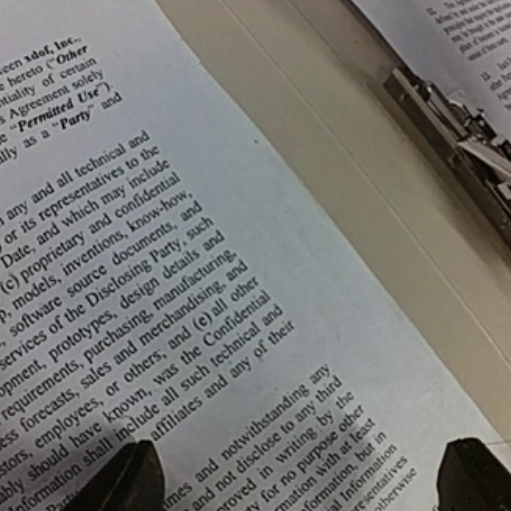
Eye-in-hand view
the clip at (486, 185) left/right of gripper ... Right
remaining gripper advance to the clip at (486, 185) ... 84 mm
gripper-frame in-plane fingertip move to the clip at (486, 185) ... Right 58 mm / up 23 mm
